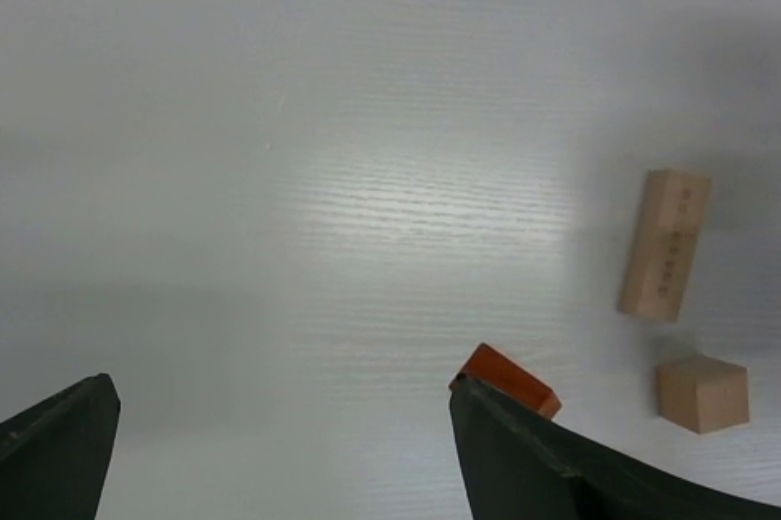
[request] Tell me the distance between the camera and the cube located at [703, 390]. I need it in centimetres. Just the number.
[reply] 31.6
[request] how far is the cube located at [703, 390] off the gripper centerline, left or right? I need it in centimetres. Just the number. Positive means right.
[reply] +20.4
